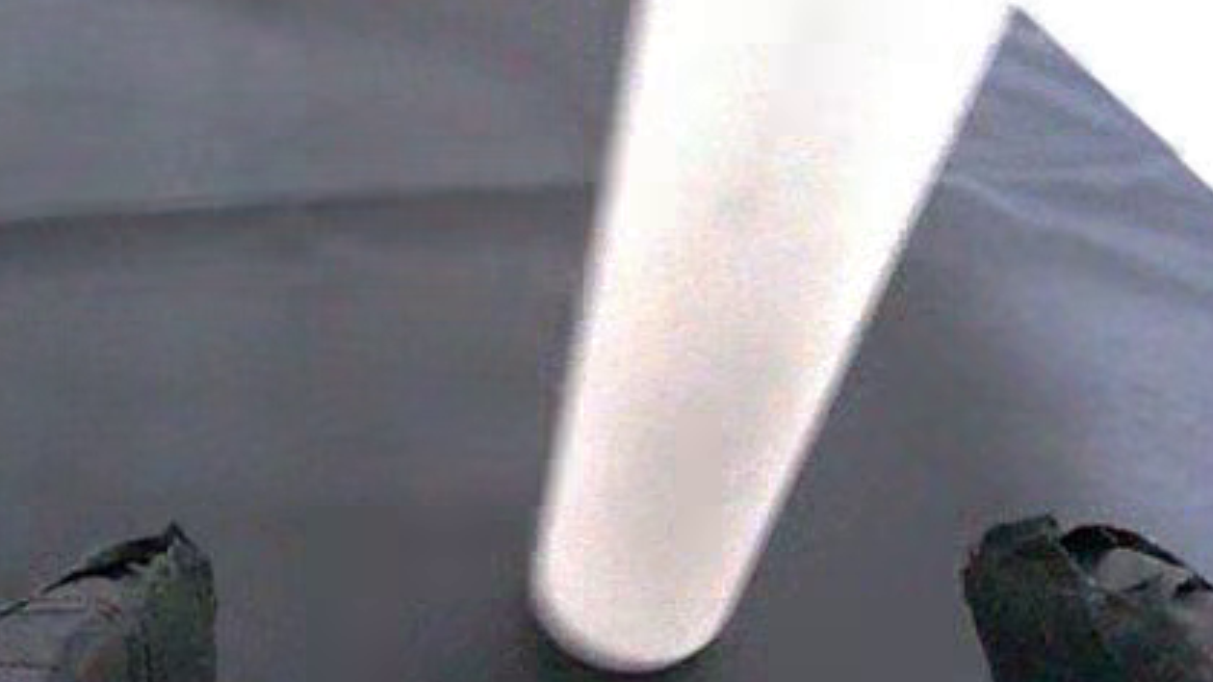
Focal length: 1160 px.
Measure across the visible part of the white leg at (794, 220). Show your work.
Actual size: about 4.2 cm
Opposite edges: (607, 183), (899, 242)
Apparent size = sqrt((899 - 607)^2 + (242 - 183)^2) = 298 px
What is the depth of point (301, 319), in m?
0.291
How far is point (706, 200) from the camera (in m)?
0.155
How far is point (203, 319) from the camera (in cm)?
28.8
